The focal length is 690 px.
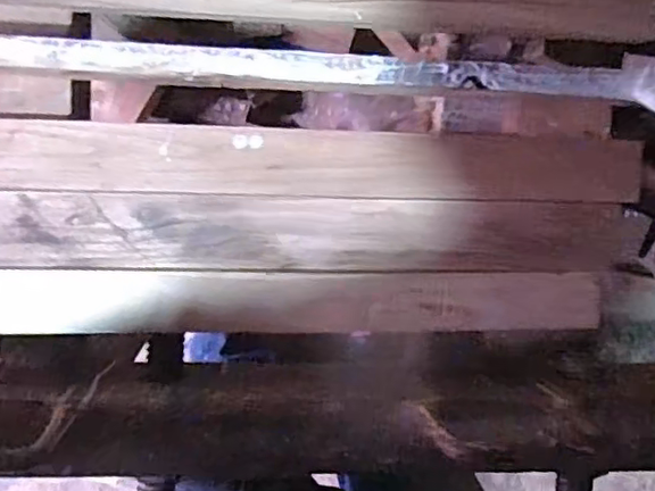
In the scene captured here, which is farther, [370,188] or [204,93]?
[204,93]

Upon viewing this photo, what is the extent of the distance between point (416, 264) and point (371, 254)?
35mm

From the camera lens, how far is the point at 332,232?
20.13 inches

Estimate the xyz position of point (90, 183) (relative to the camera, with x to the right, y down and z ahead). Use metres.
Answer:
(-0.164, -0.043, 0.481)

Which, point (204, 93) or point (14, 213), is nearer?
point (14, 213)

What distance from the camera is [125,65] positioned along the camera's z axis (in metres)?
0.447

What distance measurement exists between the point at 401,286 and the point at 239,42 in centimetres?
61.5

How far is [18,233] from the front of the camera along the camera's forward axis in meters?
0.488

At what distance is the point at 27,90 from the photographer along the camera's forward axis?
49.2cm

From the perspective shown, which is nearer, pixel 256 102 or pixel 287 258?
pixel 287 258

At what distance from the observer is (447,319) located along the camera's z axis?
0.525 meters

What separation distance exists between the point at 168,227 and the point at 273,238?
0.244 feet

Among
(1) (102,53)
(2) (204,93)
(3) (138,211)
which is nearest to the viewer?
(1) (102,53)

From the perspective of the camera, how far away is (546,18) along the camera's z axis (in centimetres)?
51.8

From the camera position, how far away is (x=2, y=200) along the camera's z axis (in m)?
0.479

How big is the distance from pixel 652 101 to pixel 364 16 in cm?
20.4

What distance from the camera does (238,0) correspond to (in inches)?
19.13

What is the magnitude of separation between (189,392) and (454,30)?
0.331 metres

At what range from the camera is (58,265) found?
0.492 metres

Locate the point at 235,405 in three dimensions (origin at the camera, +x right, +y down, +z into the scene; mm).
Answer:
(-70, 122, 530)

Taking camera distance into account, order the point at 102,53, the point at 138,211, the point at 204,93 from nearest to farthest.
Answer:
the point at 102,53 → the point at 138,211 → the point at 204,93

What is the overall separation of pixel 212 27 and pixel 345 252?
0.606 metres

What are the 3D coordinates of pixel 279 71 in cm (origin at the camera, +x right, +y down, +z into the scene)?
(-3.2, -11.6, 46.2)
